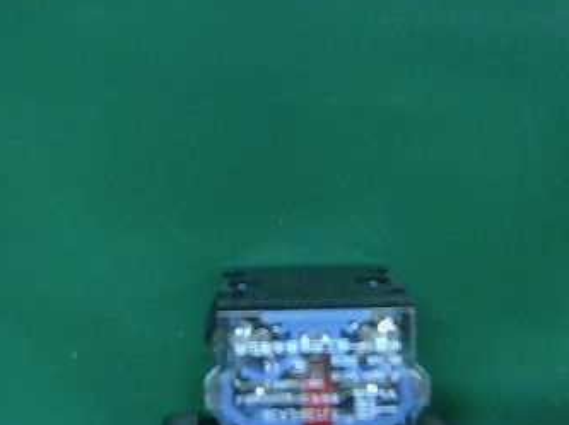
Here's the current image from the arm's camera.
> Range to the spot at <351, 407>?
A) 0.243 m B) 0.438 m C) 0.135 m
C
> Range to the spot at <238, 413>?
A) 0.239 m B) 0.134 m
B
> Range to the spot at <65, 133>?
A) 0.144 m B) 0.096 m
A
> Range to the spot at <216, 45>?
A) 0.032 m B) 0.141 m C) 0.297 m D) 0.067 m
B
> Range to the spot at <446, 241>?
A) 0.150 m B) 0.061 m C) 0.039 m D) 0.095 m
A
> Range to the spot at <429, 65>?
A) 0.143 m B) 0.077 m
A
